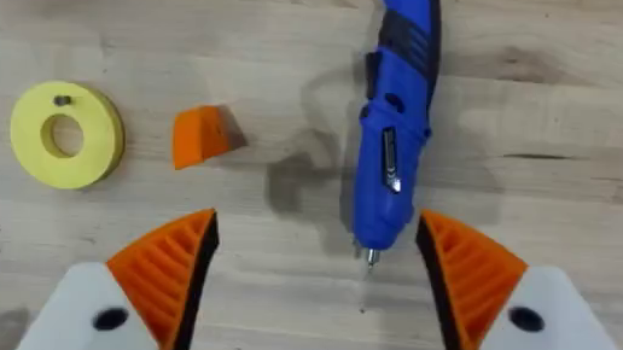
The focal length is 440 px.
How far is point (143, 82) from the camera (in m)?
0.370
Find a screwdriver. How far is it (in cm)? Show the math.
Pixel: (394, 127)
Endpoints: (358, 119), (429, 127)
Size in pixels = sqrt((429 - 358)^2 + (127 - 119)^2) = 71 px
Real size: about 5.4 cm
Depth = focal length * real size / size in pixels = 440 * 5.4 / 71 = 33.5 cm
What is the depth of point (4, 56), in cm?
37.0
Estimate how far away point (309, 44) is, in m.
0.358
